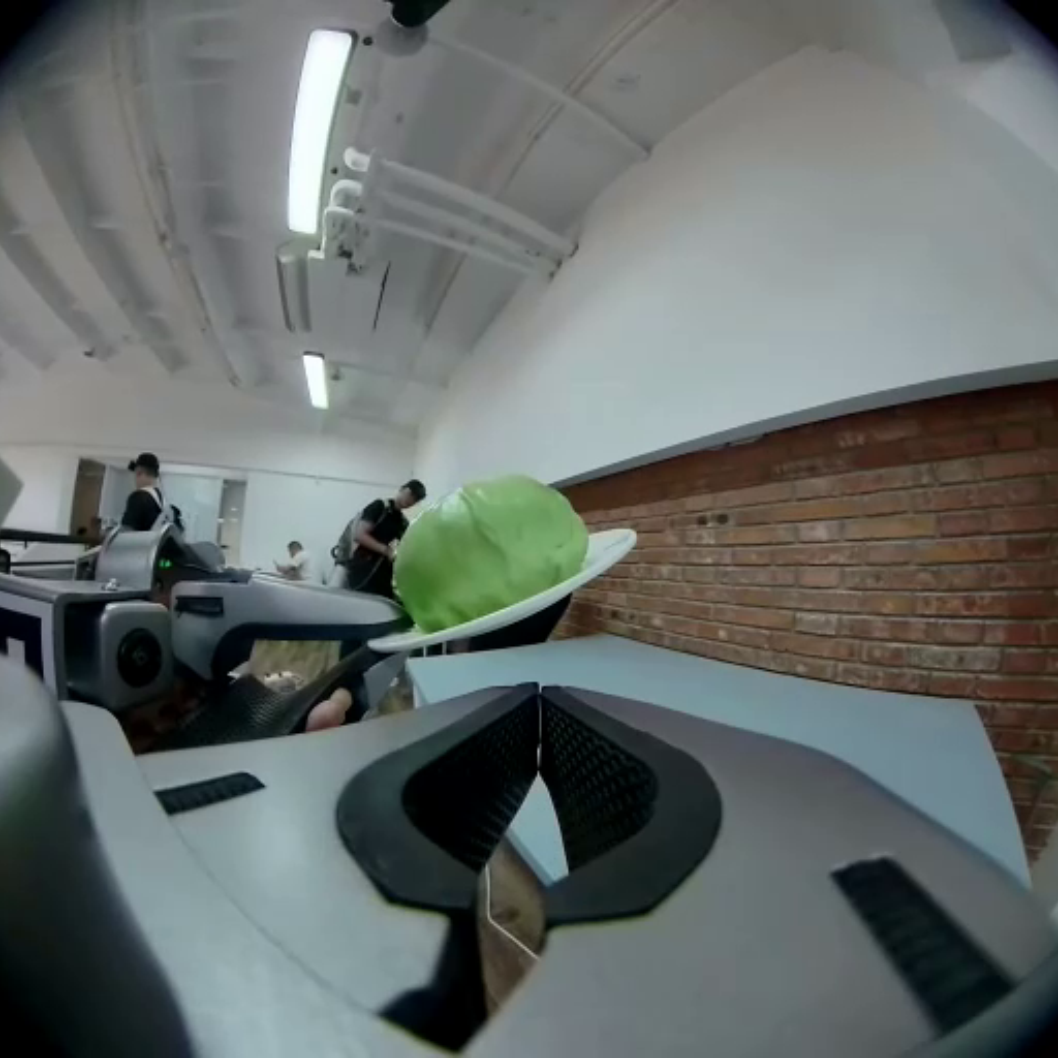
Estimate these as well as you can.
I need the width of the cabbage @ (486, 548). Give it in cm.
5.2 cm
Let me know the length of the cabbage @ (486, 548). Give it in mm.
88 mm
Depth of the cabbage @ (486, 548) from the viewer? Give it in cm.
12.0 cm
